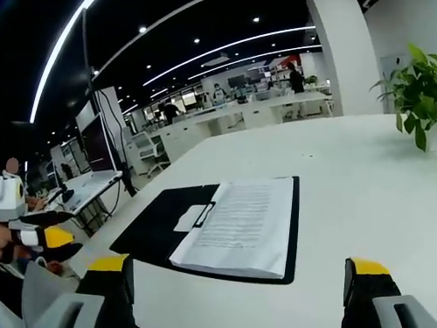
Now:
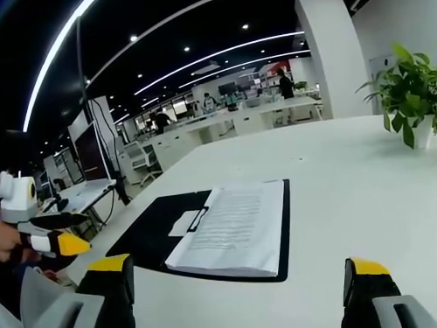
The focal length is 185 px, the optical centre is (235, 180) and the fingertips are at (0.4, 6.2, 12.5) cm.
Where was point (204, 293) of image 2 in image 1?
[209, 292]
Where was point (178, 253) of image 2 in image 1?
[183, 249]
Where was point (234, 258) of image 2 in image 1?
[241, 258]
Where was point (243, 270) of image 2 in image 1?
[249, 271]
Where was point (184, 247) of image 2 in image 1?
[190, 244]
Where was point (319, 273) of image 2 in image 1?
[325, 276]
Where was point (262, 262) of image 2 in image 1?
[269, 264]
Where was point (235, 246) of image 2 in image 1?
[242, 245]
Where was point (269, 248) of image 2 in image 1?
[276, 249]
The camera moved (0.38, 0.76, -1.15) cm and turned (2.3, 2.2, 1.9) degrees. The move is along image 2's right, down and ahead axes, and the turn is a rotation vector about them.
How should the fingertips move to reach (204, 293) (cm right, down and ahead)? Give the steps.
Same point in image 1: (209, 292)
Lens distortion: significant, but it mostly cancels in the depth
With the camera's turn undone = (209, 292) rotated by (-2.3, -2.2, -1.9) degrees = (205, 304)
Shift in y = 304 - 293 = 11 px
Pixels from centre = 304 - 180 = 124 px
Depth = (focal length × move down - pixels from centre × move ahead) / shift = (185 × 0.76 - 124 × (-1.15)) / 11 = (140.6 - (-142.6)) / 11 = 283.2 / 11 = 25.7 cm
Right of the camera ≈ -5.0 cm
Down from the camera ≈ 18.3 cm
From the fingertips = (right, down, depth) - fingertips = (-5.0, 18.3, 25.7) - (0.4, 6.2, 12.5) = (-5.4, 12.1, 13.2) cm
Would the fingertips close on that exact spot? no
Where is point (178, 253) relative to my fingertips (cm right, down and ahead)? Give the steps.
Same point in image 1: (183, 249)
Lens distortion: small
With the camera's turn undone = (183, 249) rotated by (-2.3, -2.2, -1.9) degrees = (177, 260)
Shift in y = 260 - 253 = 7 px, too small to triangulate
Depth ≈ 34.6 cm
Right of the camera ≈ -11.7 cm
Down from the camera ≈ 14.9 cm
From the fingertips = (right, down, depth) - fingertips = (-11.7, 14.9, 34.6) - (0.4, 6.2, 12.5) = (-12.1, 8.7, 22.1) cm
Would the fingertips close on that exact spot? no
